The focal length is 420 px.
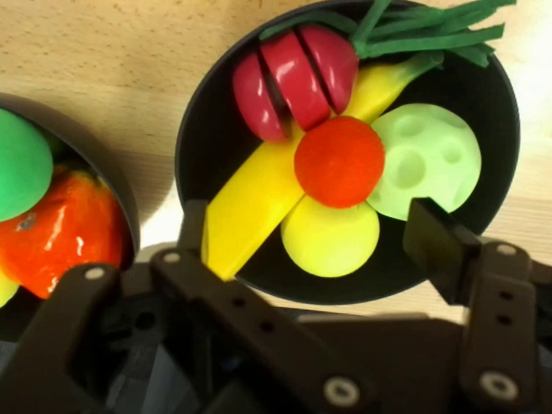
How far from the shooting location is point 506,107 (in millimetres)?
218

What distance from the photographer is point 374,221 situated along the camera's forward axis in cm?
26.5

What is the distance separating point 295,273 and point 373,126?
0.356ft

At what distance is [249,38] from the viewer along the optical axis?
0.191 meters

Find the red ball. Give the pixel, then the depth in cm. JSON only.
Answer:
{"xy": [339, 163], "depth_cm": 20.5}

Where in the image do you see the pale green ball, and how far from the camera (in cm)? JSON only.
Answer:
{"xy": [426, 158], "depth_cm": 22.4}

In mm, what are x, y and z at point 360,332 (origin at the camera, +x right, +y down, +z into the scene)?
(18, 27, 93)

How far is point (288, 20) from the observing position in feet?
0.640

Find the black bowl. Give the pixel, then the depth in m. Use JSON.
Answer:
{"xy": [208, 146], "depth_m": 0.242}

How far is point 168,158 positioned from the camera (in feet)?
0.938

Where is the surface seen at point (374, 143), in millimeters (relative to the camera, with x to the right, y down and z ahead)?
(47, -31, 209)

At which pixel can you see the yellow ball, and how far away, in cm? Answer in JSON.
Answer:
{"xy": [331, 244], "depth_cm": 25.7}

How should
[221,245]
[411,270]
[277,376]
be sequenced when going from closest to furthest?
[277,376] → [221,245] → [411,270]

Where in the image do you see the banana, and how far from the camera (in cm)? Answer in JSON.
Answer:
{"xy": [251, 207], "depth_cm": 23.1}

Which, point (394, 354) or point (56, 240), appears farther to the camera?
point (56, 240)

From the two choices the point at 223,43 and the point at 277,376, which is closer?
the point at 277,376

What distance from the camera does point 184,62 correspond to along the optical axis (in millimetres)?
258

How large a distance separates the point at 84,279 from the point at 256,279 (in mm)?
172

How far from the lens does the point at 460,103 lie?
24.5 centimetres

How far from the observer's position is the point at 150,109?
0.889 feet

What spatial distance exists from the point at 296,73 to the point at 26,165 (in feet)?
0.463
